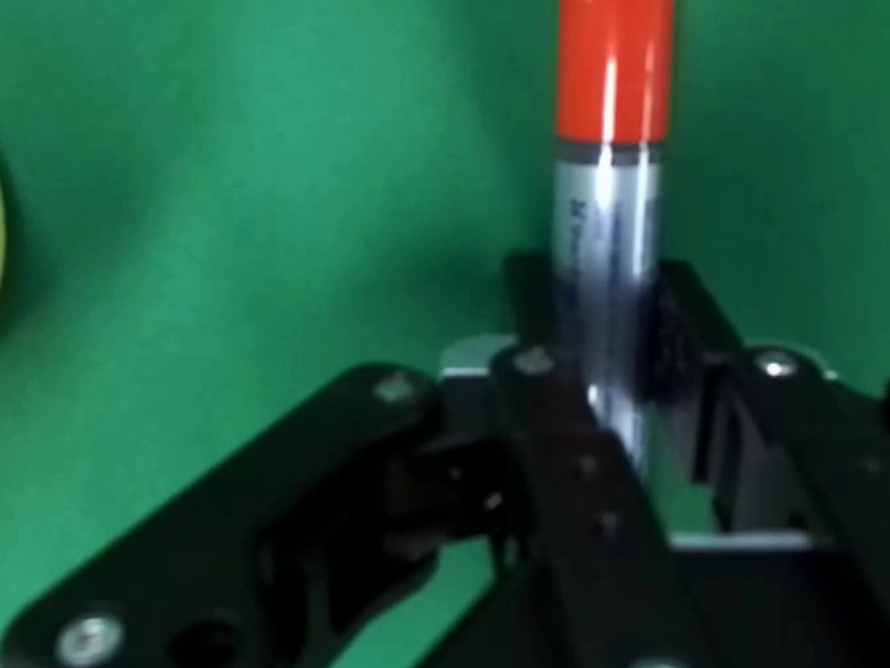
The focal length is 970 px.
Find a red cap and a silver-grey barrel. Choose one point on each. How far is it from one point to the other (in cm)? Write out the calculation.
Red cap: pixel (618, 20), depth ≈ 14.9 cm
Silver-grey barrel: pixel (606, 227), depth ≈ 15.5 cm
Offset across the image ≈ 3.2 cm
Depth offset = 15.5 - 14.9 = 0.6 cm
Distance = sqrt(offset across the image^2 + depth offset^2) = sqrt(3.2^2 + 0.6^2) = 3.3 cm
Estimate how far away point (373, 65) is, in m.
0.162
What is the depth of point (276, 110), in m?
0.163
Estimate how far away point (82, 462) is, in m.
0.179
